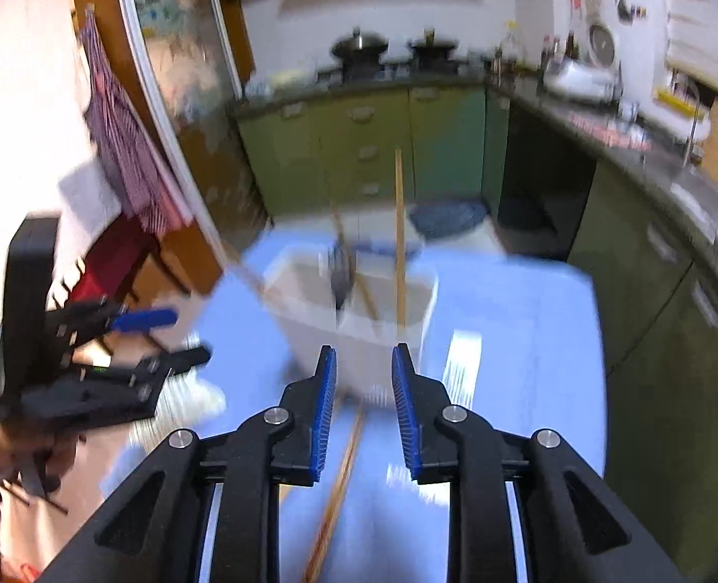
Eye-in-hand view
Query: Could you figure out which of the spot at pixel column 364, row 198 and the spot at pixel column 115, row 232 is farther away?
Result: the spot at pixel column 364, row 198
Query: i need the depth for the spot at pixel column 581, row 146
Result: approximately 654 mm
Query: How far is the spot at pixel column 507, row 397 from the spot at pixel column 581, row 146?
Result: approximately 787 mm
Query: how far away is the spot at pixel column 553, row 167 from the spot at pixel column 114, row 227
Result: approximately 1721 mm
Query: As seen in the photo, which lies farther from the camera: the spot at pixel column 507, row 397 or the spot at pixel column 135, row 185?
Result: the spot at pixel column 135, row 185
